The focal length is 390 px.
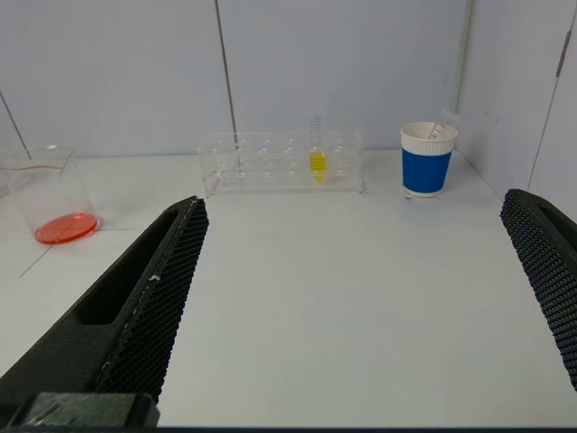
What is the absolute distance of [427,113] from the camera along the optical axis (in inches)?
27.11

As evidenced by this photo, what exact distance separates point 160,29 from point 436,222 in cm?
52.8

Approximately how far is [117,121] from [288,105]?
313mm

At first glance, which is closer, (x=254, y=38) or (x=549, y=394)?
(x=549, y=394)

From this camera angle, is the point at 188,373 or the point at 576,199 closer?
the point at 188,373

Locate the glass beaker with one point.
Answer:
[53, 192]

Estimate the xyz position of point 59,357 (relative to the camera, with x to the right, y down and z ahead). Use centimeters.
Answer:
(-4.1, 2.5, 7.3)

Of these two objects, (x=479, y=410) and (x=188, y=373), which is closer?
(x=479, y=410)

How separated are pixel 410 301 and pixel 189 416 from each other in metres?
0.220

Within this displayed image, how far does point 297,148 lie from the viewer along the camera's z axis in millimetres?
711

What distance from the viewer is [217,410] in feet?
0.970

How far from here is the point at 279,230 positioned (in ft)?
1.652

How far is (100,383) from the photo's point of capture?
0.228ft

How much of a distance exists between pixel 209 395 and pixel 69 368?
26.3cm

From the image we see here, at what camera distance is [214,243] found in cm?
49.0

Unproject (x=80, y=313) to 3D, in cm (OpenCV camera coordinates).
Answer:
(-4.2, 2.0, 8.4)

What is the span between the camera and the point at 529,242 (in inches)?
4.02

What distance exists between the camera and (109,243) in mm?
508
